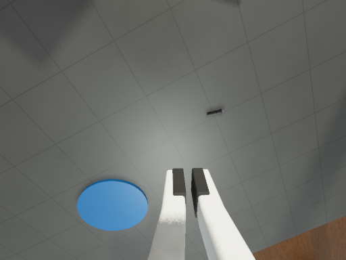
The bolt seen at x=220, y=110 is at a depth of 17.8 centimeters.
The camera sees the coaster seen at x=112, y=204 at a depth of 21.4 centimeters.
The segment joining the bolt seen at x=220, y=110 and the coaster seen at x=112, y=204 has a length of 17.2 centimeters.
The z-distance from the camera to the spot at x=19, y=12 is 12.9 centimeters.
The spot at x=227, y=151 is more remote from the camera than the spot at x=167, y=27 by 6.0 centimeters.
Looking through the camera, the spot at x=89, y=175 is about 19.6 centimeters away.
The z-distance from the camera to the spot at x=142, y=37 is 14.5 centimeters.
